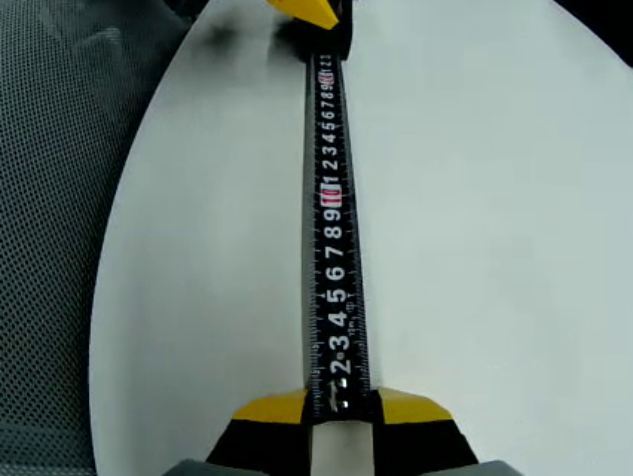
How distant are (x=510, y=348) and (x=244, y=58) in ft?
0.922

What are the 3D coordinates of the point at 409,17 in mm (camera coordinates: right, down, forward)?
(90, -225, 253)

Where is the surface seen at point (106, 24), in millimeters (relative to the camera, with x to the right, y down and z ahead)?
(-195, -194, 189)

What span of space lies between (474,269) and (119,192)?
0.732ft

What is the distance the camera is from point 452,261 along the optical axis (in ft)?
0.478

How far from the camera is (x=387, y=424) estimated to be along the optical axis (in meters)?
0.078

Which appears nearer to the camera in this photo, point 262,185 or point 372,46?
point 262,185

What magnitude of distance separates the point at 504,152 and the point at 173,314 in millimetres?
216

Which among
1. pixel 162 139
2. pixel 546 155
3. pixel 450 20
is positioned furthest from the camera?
pixel 450 20

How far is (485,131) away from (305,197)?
12.7cm

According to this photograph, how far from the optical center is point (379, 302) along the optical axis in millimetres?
141

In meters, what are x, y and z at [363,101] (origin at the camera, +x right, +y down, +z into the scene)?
(0.031, -0.091, 0.197)

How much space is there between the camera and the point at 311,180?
0.158m

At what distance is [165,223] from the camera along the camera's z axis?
17.0 cm

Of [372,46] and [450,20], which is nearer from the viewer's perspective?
[372,46]

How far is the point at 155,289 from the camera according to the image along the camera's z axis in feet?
0.503

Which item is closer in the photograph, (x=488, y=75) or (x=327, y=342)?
(x=327, y=342)

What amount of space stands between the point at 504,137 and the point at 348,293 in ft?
0.495

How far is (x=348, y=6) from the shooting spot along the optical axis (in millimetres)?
180

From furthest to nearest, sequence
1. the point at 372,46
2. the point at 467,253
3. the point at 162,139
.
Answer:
the point at 372,46 > the point at 162,139 > the point at 467,253

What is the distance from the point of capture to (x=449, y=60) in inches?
8.49

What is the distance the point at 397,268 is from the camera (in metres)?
0.147

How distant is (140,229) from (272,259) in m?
0.088
